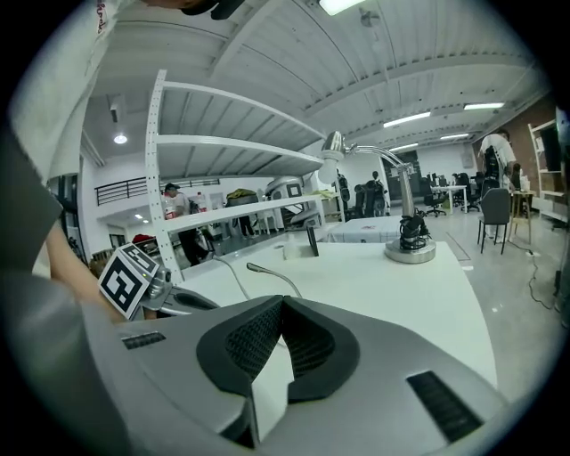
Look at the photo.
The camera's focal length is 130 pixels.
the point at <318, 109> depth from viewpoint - 79.4 inches
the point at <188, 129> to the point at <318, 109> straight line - 91.4 inches
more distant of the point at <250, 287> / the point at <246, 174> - the point at <246, 174>
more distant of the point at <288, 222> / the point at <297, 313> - the point at <288, 222>
